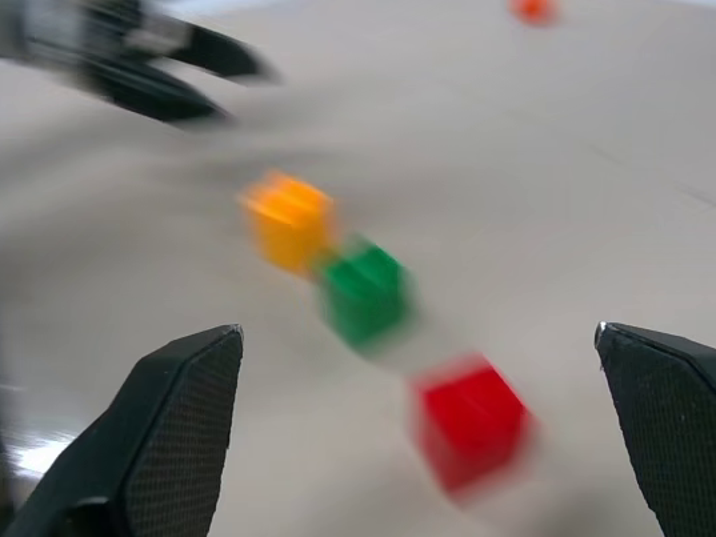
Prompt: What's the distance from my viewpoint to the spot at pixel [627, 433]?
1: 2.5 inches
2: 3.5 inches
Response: 2

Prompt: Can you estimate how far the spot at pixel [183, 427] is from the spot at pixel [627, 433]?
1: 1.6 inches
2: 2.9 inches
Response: 2

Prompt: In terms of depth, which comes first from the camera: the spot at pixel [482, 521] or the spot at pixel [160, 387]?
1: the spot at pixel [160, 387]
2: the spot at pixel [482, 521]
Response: 1

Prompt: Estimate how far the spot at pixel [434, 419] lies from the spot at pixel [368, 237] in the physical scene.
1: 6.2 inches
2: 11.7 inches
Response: 1

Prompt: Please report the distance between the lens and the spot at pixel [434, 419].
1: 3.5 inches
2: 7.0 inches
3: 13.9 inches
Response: 2

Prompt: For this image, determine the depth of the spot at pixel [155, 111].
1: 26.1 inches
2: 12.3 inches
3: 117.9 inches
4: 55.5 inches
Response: 2

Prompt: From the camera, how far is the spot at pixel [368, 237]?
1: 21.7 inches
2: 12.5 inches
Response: 2

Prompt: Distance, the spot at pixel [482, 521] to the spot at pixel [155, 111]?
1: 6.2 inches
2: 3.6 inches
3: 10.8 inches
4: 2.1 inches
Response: 3

